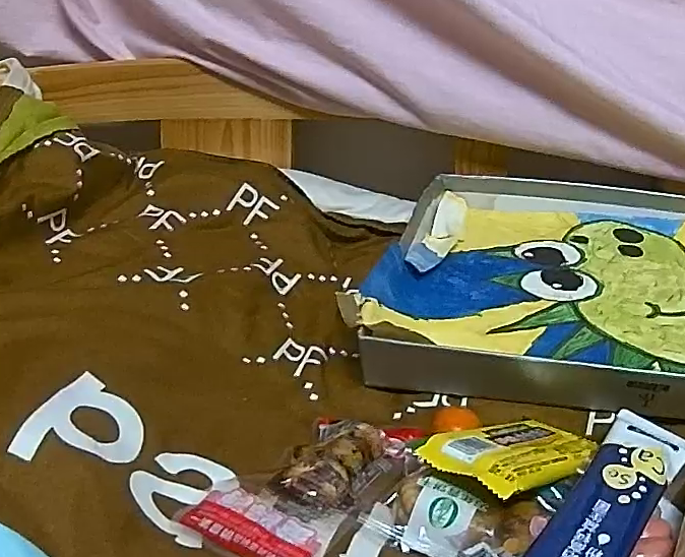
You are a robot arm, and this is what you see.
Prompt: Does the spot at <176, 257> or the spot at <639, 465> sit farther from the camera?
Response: The spot at <176, 257>, I'd say.

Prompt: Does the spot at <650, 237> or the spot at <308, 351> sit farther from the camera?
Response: The spot at <650, 237>, I'd say.

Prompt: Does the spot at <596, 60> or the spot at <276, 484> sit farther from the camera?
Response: The spot at <596, 60>, I'd say.

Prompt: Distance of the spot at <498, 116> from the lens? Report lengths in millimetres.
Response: Estimated at 598 mm.

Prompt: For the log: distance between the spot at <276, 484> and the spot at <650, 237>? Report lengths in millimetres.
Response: Approximately 388 mm.

